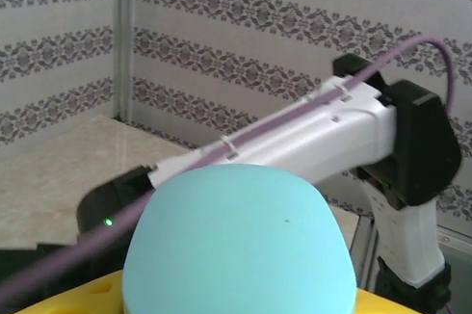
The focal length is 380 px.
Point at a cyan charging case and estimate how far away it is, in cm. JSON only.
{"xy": [240, 284], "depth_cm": 6.0}
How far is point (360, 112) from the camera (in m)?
0.270
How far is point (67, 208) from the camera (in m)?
0.698
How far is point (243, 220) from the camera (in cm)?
7.3
